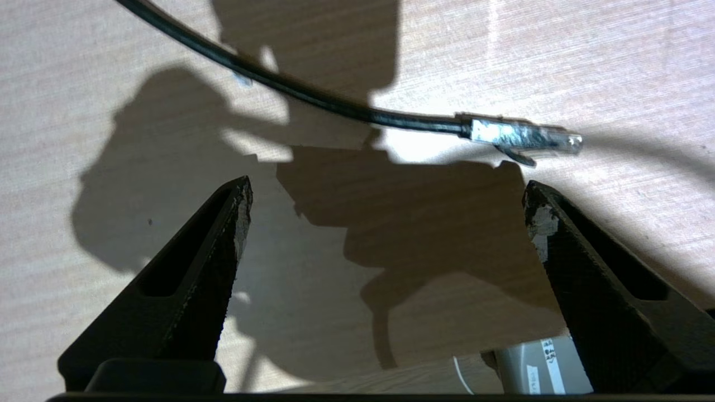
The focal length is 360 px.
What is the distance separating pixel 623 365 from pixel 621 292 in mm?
16

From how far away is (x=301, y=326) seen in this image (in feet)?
0.532

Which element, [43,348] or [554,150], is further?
[43,348]

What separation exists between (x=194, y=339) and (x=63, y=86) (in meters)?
0.137

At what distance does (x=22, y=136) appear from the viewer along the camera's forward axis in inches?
6.08

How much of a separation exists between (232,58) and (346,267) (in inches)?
3.73

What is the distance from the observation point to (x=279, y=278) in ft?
0.519

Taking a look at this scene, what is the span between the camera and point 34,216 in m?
0.162

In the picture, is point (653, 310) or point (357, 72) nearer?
point (653, 310)

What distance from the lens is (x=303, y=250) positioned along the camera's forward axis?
155mm

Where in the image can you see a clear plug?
(523, 137)

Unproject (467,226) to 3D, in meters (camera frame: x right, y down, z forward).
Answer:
(0.044, 0.008, 0.147)

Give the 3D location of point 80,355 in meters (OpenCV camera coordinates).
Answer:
(-0.047, 0.025, 0.061)

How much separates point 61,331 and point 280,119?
15.0cm

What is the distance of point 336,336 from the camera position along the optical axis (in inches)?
6.38

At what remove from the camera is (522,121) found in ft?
0.445

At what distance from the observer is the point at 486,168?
0.141 m
